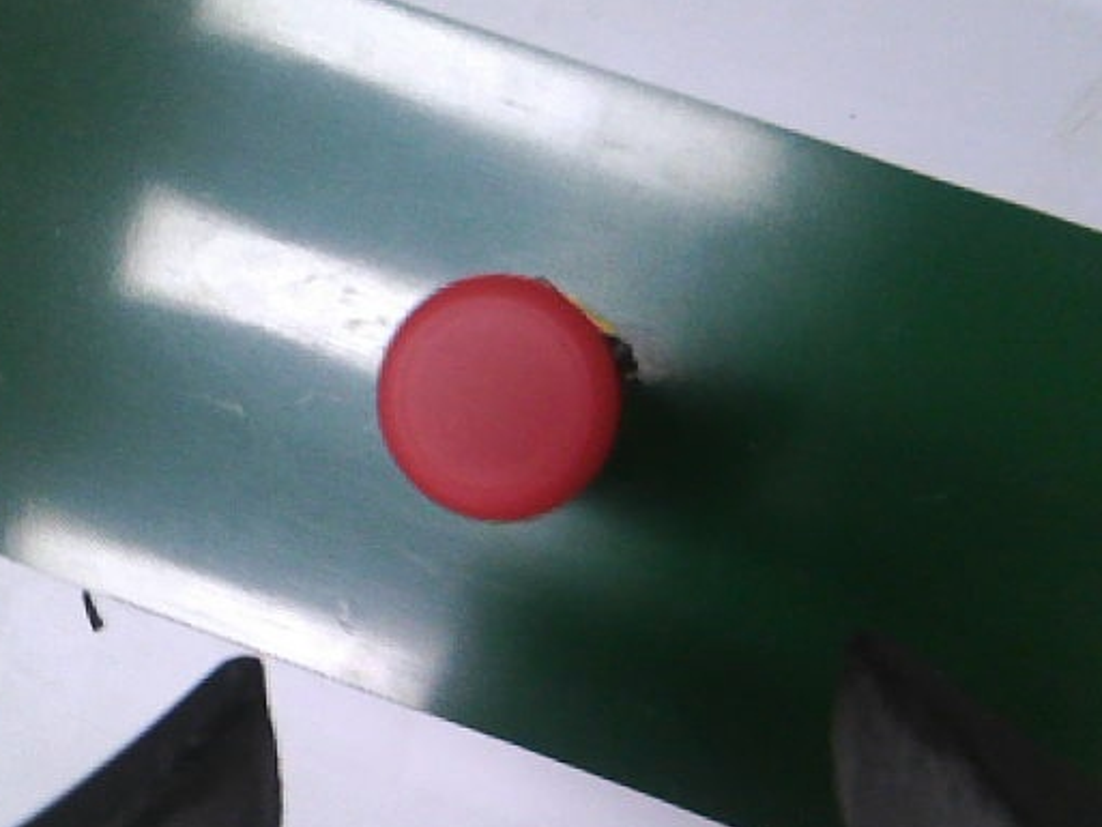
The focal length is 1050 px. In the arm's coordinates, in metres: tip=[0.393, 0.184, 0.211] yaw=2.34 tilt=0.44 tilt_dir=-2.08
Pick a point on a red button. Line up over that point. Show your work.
Red button: pixel (497, 372)
Where the gripper would land: (631, 616)
Offset right in the picture ~ -0.008 m
Offset up in the picture ~ 0.041 m
Picture right, in the arm's axes = (cos(yaw), sin(yaw)) = (cos(2.34), sin(2.34)) = (-0.696, 0.718)
Picture up, in the arm's axes = (-sin(yaw), cos(yaw)) = (-0.718, -0.696)
Move = offset right * picture right + offset up * picture up = -0.008 * (-0.696, 0.718) + 0.041 * (-0.718, -0.696) = (-0.024, -0.034) m
Goal = tip + move = (0.393, 0.184) + (-0.024, -0.034) = (0.369, 0.150) m
Length of the move = sqrt((-0.024)**2 + (-0.034)**2) = 0.042 m
Lined up to begin with (within 0.02 m)? 0.042 >= 0.02, so no
